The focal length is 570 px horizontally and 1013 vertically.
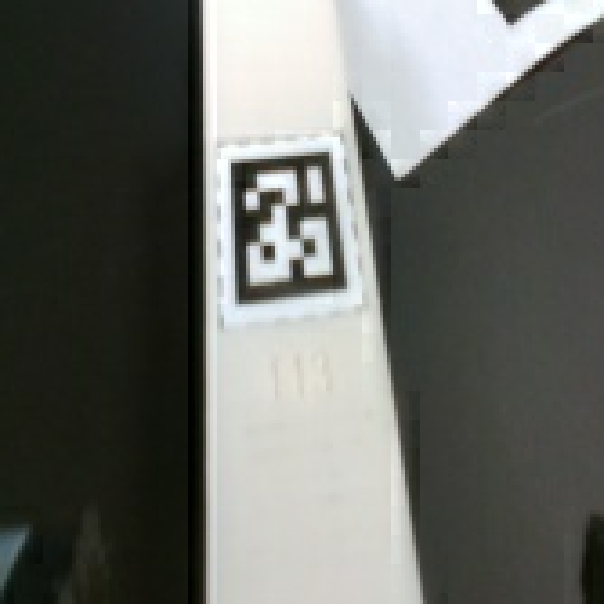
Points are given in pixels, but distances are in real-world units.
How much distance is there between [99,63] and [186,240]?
47 millimetres

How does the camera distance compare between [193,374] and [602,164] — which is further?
[602,164]

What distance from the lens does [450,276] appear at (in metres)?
0.142

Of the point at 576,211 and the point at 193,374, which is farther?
the point at 576,211

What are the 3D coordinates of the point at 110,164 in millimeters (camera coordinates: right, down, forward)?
(-51, -20, 151)

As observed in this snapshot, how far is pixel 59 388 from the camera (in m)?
0.127

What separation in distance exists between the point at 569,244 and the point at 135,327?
110mm

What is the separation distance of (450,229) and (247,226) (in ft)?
0.210

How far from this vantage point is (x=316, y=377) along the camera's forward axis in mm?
95

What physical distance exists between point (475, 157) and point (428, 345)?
40mm

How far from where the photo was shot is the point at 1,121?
155 mm

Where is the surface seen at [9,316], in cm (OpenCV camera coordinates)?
(-6.8, 0.2, 13.3)

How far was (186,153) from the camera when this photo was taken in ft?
0.504

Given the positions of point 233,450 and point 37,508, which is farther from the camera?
point 37,508

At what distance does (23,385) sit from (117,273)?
0.081 ft

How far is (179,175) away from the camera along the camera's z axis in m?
0.151

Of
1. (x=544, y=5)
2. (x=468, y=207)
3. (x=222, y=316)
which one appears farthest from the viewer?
(x=544, y=5)

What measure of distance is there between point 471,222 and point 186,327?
75 mm

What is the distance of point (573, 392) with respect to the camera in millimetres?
132

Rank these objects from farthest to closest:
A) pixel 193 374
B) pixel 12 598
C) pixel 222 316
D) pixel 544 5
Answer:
pixel 544 5 > pixel 193 374 > pixel 222 316 > pixel 12 598

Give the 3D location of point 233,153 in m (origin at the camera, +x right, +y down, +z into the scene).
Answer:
(-0.014, -0.016, 0.112)

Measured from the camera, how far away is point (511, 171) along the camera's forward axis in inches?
6.13

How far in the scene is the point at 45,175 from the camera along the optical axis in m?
0.149
